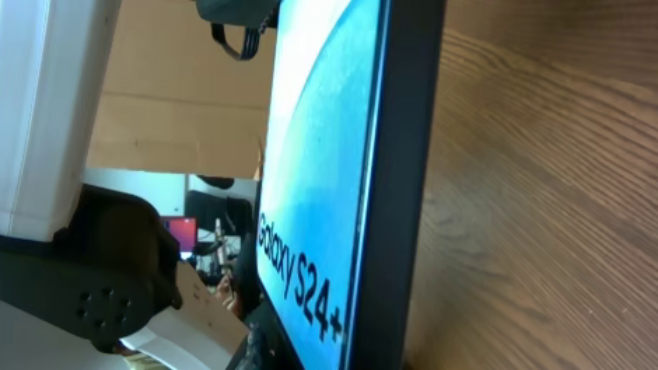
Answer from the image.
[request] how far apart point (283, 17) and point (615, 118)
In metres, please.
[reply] 0.249 metres
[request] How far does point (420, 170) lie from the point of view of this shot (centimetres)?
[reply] That's 6.7 centimetres.
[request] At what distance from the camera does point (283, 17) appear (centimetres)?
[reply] I'd estimate 13.3 centimetres.
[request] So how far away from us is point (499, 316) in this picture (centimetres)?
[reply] Somewhere near 38.4 centimetres.
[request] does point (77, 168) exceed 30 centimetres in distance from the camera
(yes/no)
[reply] No
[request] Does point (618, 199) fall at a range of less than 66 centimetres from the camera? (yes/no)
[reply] Yes
